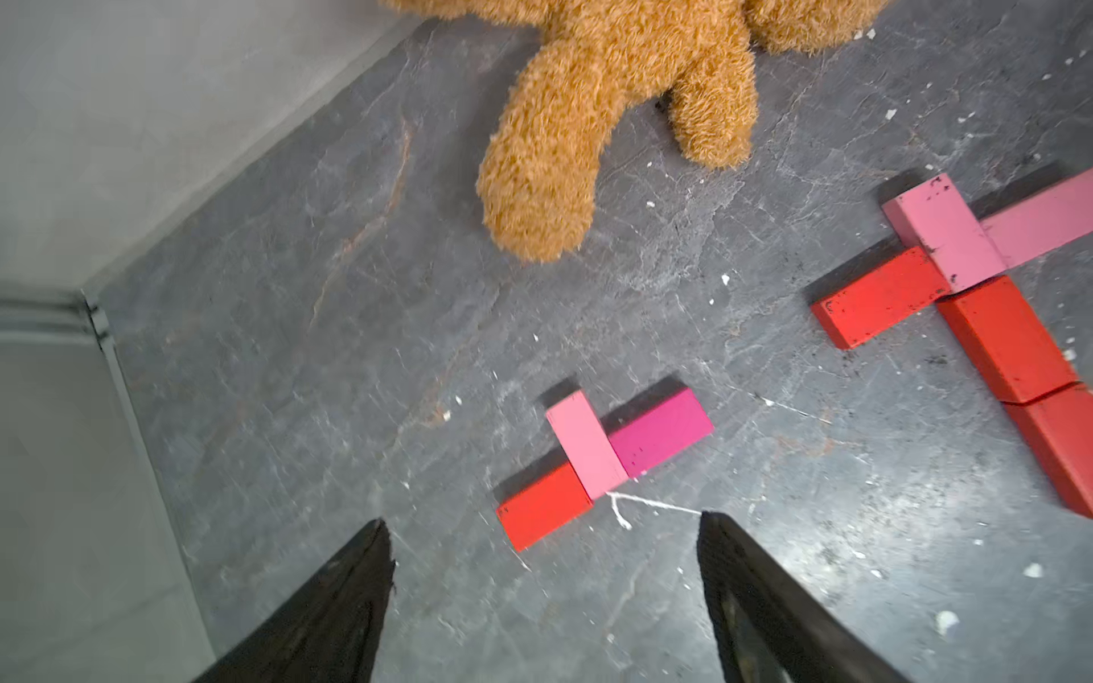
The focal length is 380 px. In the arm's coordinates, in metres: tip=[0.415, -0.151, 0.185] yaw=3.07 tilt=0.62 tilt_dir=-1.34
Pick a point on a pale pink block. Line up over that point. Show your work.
Pale pink block: pixel (931, 217)
Spot straight below the gripper: (595, 440)
Error right in the picture ≈ 0.192 m
Error up in the picture ≈ 0.121 m
Picture right, in the arm's axes = (cos(yaw), sin(yaw)) = (cos(3.07), sin(3.07)) = (-0.997, 0.072)
Picture up, in the arm's axes = (-sin(yaw), cos(yaw)) = (-0.072, -0.997)
Move = error right × picture right + error up × picture up = 0.192 × (-0.997, 0.072) + 0.121 × (-0.072, -0.997) = (-0.200, -0.107) m
Goal = tip + move = (0.415, -0.151) + (-0.200, -0.107) = (0.215, -0.258) m
Distance to move = √((-0.200)² + (-0.107)²) = 0.227 m
Already lined up (within 0.02 m)? 0.227 ≥ 0.02, so no
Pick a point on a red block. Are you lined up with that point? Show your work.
Red block: pixel (905, 286)
Spot straight below the gripper: (595, 440)
Error right in the picture ≈ 0.176 m
Error up in the picture ≈ 0.085 m
Picture right, in the arm's axes = (cos(yaw), sin(yaw)) = (cos(3.07), sin(3.07)) = (-0.997, 0.072)
Picture up, in the arm's axes = (-sin(yaw), cos(yaw)) = (-0.072, -0.997)
Move = error right × picture right + error up × picture up = 0.176 × (-0.997, 0.072) + 0.085 × (-0.072, -0.997) = (-0.182, -0.072) m
Goal = tip + move = (0.415, -0.151) + (-0.182, -0.072) = (0.233, -0.223) m
Distance to move = √((-0.182)² + (-0.072)²) = 0.196 m
Lined up (within 0.02 m)? 0.196 ≥ 0.02, so no
